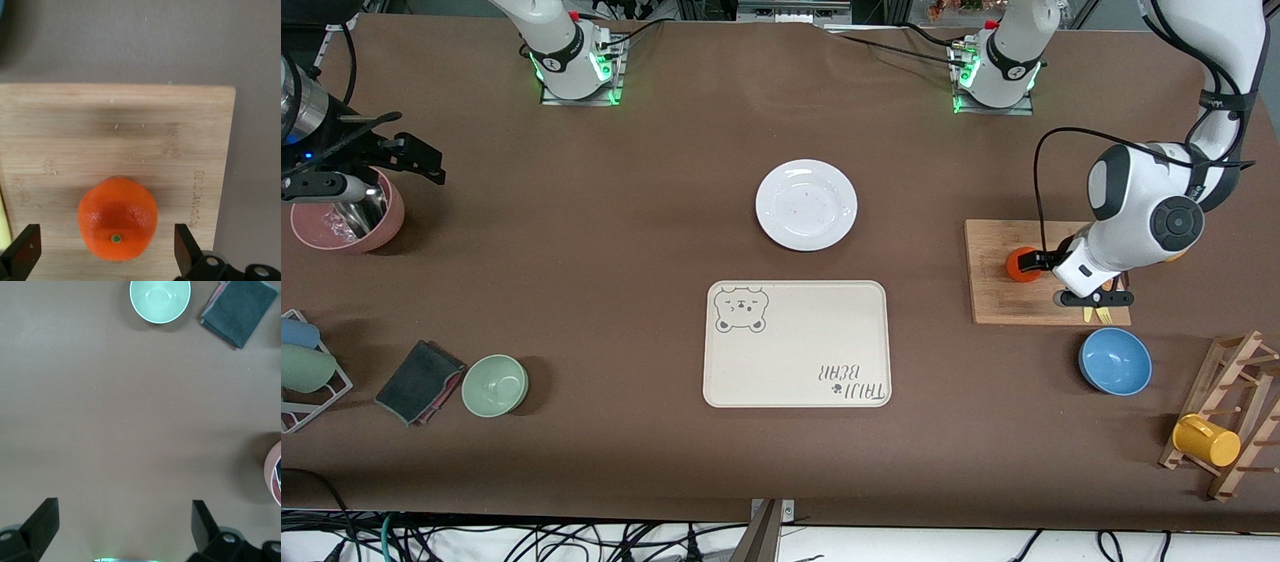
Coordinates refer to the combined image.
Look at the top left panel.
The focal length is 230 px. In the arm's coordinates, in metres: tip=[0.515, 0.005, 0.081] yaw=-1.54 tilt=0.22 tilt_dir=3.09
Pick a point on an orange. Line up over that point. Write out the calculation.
Orange: pixel (117, 218)
Going straight down, the gripper lands at: (110, 207)
Error right in the picture ≈ 0.006 m
Error up in the picture ≈ -0.008 m
Picture right, in the arm's axes = (cos(yaw), sin(yaw)) = (cos(-1.54), sin(-1.54)) = (0.031, -1.000)
Picture up, in the arm's axes = (-sin(yaw), cos(yaw)) = (1.000, 0.031)
Move = error right × picture right + error up × picture up = 0.006 × (0.031, -1.000) + (-0.008) × (1.000, 0.031) = (-0.008, -0.006) m
Goal = tip + move = (0.515, 0.005) + (-0.008, -0.006) = (0.507, -0.001) m
Distance to move = √((-0.008)² + (-0.006)²) = 0.010 m
Lined up to begin with (within 0.02 m)? 0.010 < 0.02, so yes
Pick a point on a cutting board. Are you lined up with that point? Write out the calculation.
Cutting board: pixel (108, 141)
Going straight down, the gripper lands at: (110, 207)
Error right in the picture ≈ -0.004 m
Error up in the picture ≈ 0.042 m
Picture right, in the arm's axes = (cos(yaw), sin(yaw)) = (cos(-1.54), sin(-1.54)) = (0.031, -1.000)
Picture up, in the arm's axes = (-sin(yaw), cos(yaw)) = (1.000, 0.031)
Move = error right × picture right + error up × picture up = -0.004 × (0.031, -1.000) + 0.042 × (1.000, 0.031) = (0.042, 0.005) m
Goal = tip + move = (0.515, 0.005) + (0.042, 0.005) = (0.557, 0.010) m
Distance to move = √(0.042² + 0.005²) = 0.042 m
Lined up (within 0.02 m)? 0.042 ≥ 0.02, so no
